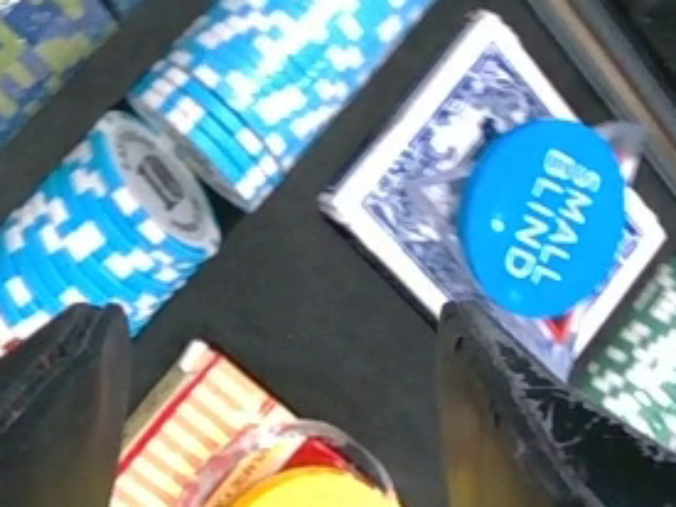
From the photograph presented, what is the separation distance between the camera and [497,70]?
0.867ft

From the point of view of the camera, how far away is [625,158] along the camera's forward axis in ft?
0.905

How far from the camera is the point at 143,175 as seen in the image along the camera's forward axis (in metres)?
0.229

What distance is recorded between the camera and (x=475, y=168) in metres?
0.252

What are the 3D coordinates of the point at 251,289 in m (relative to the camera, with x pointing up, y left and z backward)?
(-0.008, 0.020, -0.253)

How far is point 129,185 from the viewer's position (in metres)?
0.223

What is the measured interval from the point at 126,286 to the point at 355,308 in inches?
2.56

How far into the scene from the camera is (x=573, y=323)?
0.284m

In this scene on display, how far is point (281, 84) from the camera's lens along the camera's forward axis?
0.226 m

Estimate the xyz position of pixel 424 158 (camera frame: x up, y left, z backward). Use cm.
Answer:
(2.4, -2.1, -25.9)

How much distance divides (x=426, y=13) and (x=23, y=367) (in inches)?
6.63

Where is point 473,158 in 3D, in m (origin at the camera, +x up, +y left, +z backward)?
(0.024, -0.034, -0.265)

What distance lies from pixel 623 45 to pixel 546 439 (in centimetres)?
20.8

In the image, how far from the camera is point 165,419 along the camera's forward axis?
242 mm

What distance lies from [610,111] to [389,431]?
0.106 m

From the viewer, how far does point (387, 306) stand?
0.271 m

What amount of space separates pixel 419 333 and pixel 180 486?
7.2 cm

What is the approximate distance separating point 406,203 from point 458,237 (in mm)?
16
